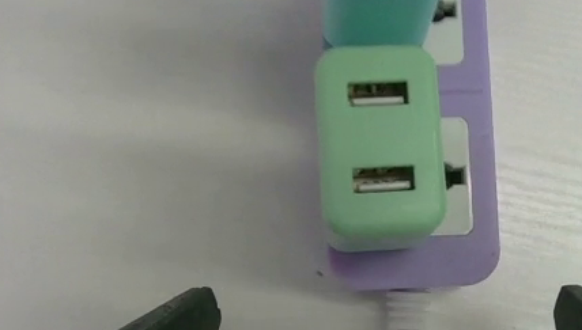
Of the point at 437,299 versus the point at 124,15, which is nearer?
the point at 437,299

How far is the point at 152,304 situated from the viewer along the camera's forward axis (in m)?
0.195

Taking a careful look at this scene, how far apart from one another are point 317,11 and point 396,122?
0.101m

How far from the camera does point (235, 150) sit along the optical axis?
0.664 ft

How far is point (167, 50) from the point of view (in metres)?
0.213

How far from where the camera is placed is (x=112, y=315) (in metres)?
0.196

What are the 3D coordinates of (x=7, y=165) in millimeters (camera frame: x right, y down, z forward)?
(-91, 1, 211)

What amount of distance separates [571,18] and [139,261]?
168 mm

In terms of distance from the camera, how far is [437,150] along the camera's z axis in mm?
118

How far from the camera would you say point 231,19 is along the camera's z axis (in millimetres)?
212

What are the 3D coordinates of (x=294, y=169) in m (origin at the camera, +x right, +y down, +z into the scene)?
(0.002, 0.002, 0.198)

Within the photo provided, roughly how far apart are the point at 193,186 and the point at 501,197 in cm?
10.1

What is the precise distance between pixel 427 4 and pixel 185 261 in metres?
0.113

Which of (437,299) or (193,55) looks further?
(193,55)

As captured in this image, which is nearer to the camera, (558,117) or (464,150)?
(464,150)

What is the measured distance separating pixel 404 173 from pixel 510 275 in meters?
0.085

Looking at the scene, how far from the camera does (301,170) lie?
198 millimetres

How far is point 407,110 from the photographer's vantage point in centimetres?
11.9

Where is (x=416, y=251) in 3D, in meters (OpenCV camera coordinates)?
(0.035, 0.024, 0.157)

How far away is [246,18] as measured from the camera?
0.694ft

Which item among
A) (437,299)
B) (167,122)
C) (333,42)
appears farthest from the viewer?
(167,122)

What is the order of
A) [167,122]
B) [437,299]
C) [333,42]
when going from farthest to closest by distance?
[167,122] > [437,299] > [333,42]

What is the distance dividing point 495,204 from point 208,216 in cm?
9.3
